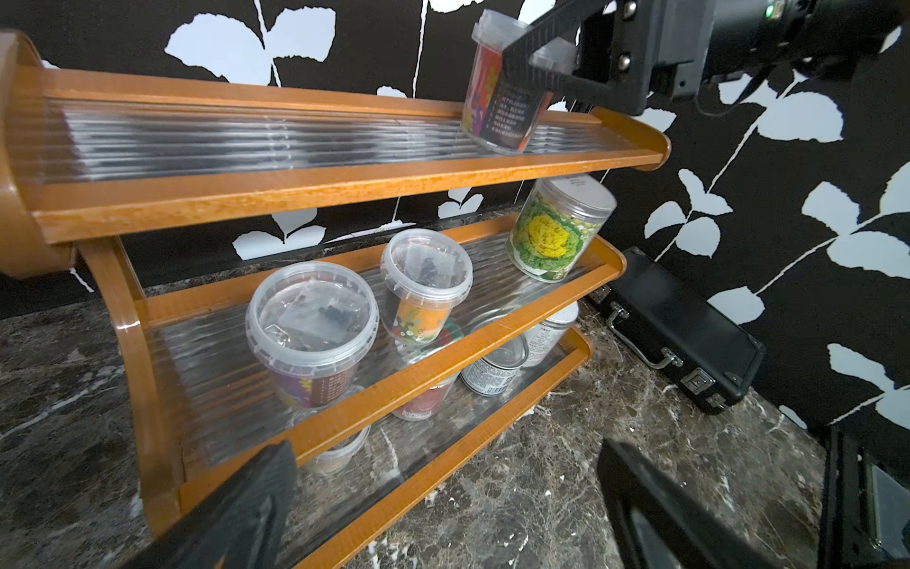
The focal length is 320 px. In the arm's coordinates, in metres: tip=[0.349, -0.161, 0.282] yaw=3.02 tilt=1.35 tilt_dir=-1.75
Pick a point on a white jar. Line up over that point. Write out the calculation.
White jar: pixel (548, 333)
Spot straight below the gripper: below the image
Error right in the image ≈ 0.176 m
Error up in the image ≈ 0.225 m
Image right, in the arm's axes = (cos(yaw), sin(yaw)) = (cos(3.02), sin(3.02)) = (-0.993, 0.121)
Image up, in the arm's axes = (-sin(yaw), cos(yaw)) = (-0.121, -0.993)
Move = error right * image right + error up * image up = 0.176 * (-0.993, 0.121) + 0.225 * (-0.121, -0.993) = (-0.202, -0.202) m
New position = tip + move = (0.349, -0.161) + (-0.202, -0.202) = (0.147, -0.363) m
Distance to move = sqrt((-0.202)^2 + (-0.202)^2) = 0.286 m
Lined up to begin with (within 0.02 m)? 0.286 >= 0.02, so no
